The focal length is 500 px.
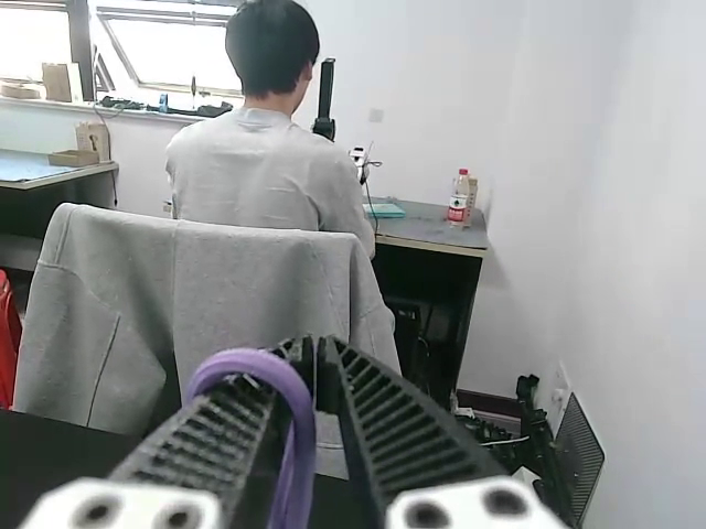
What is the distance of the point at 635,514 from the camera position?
95.6cm

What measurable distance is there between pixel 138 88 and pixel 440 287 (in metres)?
1.60

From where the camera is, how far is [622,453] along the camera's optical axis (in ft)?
3.46

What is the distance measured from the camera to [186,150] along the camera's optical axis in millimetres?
965

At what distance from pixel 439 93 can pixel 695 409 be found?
4.625 ft

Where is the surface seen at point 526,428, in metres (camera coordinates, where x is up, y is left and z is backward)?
(-0.525, -0.562, -1.560)

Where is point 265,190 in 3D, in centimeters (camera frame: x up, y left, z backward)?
(12.8, 14.9, -91.7)

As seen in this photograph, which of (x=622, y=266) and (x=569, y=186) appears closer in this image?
(x=622, y=266)

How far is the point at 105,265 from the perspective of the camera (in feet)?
2.36

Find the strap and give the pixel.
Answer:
(248, 369)

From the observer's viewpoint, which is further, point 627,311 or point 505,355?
point 505,355

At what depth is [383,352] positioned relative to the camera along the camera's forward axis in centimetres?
75.9

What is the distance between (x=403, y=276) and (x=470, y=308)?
265 millimetres

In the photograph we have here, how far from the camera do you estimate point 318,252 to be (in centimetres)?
69.8

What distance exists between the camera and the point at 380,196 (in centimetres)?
206.4

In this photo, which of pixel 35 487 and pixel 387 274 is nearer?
pixel 35 487

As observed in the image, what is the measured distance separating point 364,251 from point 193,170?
42.0cm

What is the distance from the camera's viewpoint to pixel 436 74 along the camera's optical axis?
1881mm
